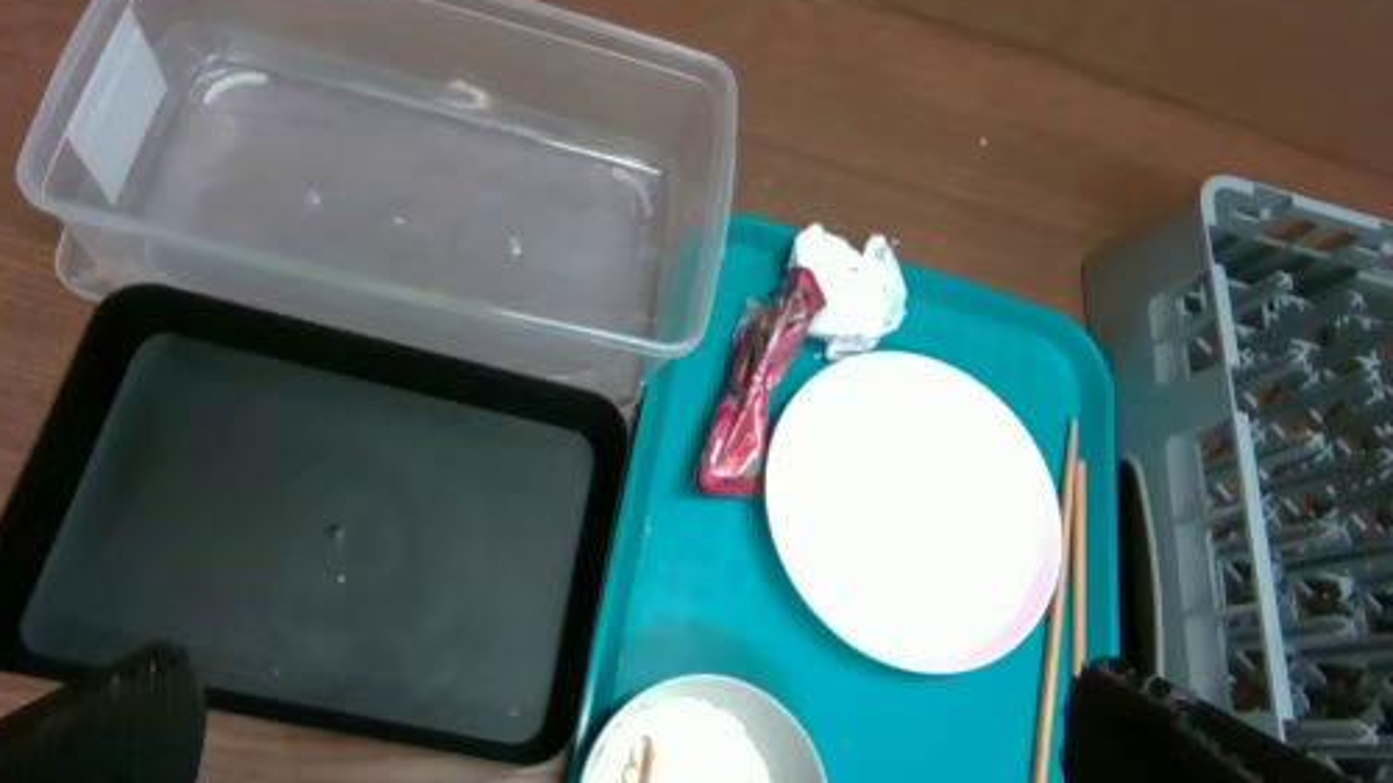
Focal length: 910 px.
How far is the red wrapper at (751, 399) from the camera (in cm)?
51.2
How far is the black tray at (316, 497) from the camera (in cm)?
42.5
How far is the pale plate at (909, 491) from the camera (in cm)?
51.8
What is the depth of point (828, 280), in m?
0.549
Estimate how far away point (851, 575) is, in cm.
51.3
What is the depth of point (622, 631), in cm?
47.4
